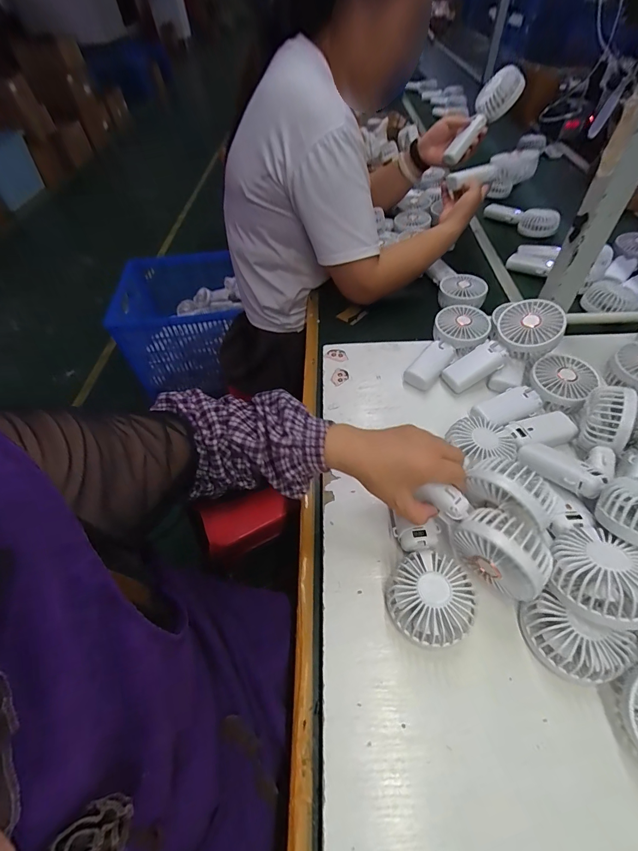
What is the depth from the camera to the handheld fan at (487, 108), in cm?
76.1
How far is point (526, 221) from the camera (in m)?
0.925
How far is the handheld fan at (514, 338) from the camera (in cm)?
55.6
